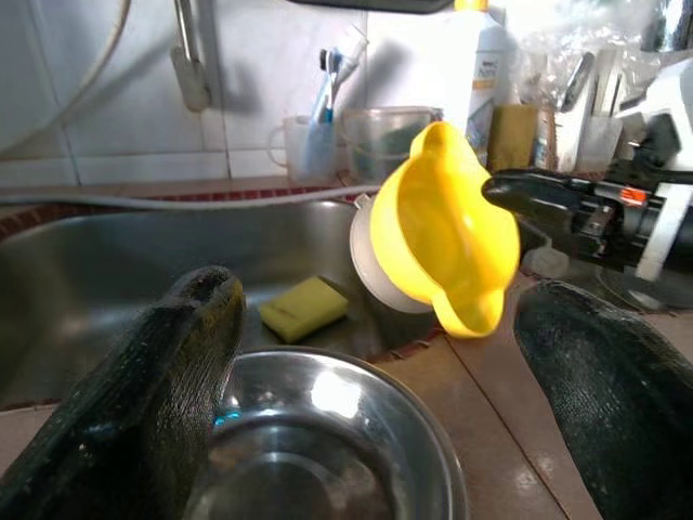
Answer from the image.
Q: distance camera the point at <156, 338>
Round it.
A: Approximately 0.07 meters.
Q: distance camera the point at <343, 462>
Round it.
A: Approximately 0.20 meters.
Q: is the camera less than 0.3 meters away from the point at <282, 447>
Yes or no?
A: Yes.
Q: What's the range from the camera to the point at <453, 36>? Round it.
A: Approximately 0.52 meters.
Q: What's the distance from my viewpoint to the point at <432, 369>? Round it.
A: Approximately 0.26 meters.
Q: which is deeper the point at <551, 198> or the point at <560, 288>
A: The point at <551, 198>.
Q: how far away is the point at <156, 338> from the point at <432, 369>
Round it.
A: Approximately 0.21 meters.
